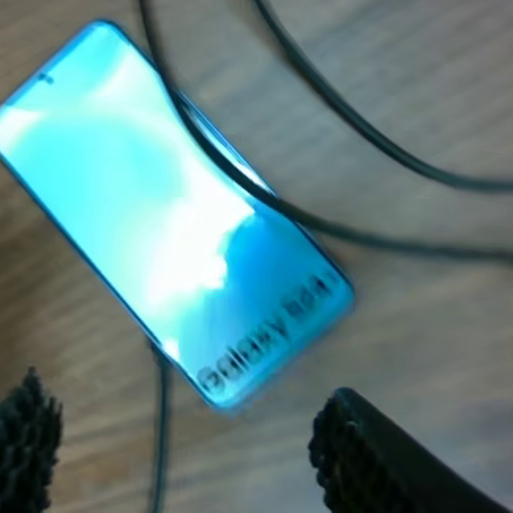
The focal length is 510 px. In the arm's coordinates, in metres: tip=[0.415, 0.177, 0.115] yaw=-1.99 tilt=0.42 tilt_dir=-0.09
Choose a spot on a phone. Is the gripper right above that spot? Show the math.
Phone: pixel (223, 277)
Where the gripper would land: (240, 306)
Gap right in the picture ≈ -0.006 m
Gap up in the picture ≈ 0.011 m
Picture right, in the arm's axes = (cos(yaw), sin(yaw)) = (cos(-1.99), sin(-1.99)) = (-0.407, -0.913)
Picture up, in the arm's axes = (-sin(yaw), cos(yaw)) = (0.913, -0.407)
Move = gap right · picture right + gap up · picture up = -0.006 · (-0.407, -0.913) + 0.011 · (0.913, -0.407) = (0.012, 0.001) m
New position = tip + move = (0.415, 0.177) + (0.012, 0.001) = (0.427, 0.178) m
Length of the move = √(0.012² + 0.001²) = 0.012 m
Lined up (within 0.02 m)? 0.012 < 0.02, so yes
